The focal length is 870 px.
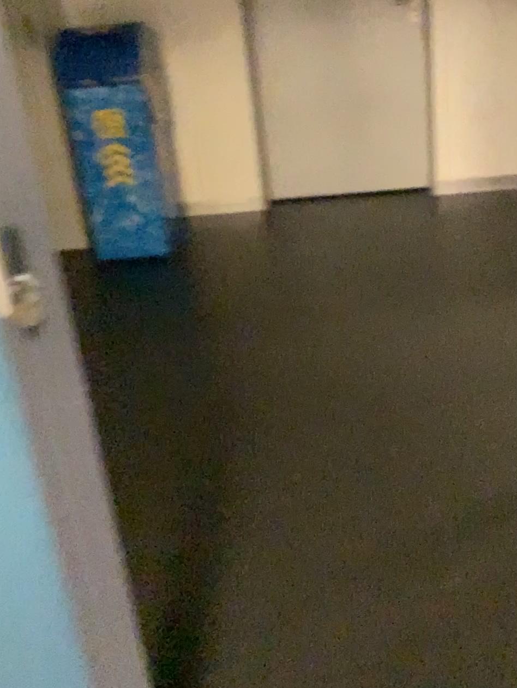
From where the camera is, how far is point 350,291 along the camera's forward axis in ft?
12.1

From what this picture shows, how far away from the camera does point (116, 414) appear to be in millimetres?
2951

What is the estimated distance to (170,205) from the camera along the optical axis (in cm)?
487

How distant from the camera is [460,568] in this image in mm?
2093

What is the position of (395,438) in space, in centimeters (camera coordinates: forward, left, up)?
(264, -41, -28)

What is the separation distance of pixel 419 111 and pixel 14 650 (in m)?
3.84

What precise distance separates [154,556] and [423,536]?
680 mm

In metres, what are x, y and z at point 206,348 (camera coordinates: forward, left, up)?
(3.34, 0.19, -0.02)

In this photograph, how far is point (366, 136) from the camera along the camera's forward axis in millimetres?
4778

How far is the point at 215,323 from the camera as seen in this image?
3538 mm

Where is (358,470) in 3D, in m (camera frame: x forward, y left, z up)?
(2.50, -0.28, -0.36)

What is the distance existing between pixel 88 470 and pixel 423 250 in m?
2.99

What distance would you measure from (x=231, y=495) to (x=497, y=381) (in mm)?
993

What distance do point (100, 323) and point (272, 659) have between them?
2004 mm

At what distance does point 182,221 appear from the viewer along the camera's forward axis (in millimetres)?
4764

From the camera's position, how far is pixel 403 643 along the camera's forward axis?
190 centimetres

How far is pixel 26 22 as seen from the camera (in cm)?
406

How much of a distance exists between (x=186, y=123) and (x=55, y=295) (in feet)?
12.1
